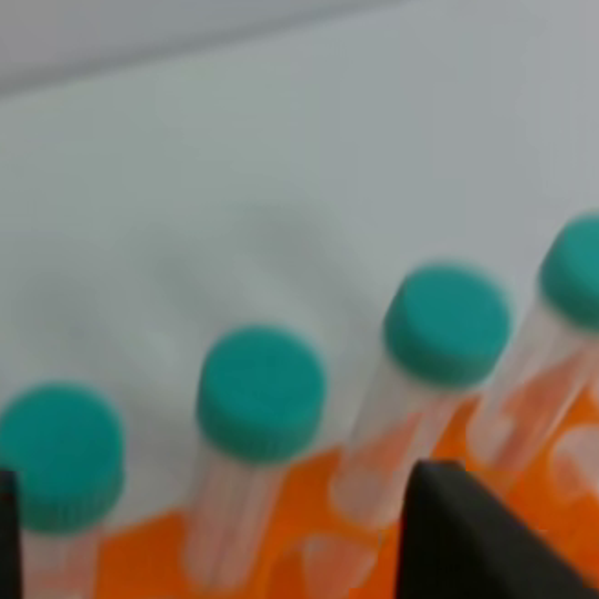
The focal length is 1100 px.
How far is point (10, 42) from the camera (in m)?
0.386
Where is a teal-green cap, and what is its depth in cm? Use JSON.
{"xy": [57, 439], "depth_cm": 17.0}
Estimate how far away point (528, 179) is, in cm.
40.0
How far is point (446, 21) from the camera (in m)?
0.456
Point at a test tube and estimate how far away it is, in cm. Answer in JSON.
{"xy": [260, 386], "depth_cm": 17.7}
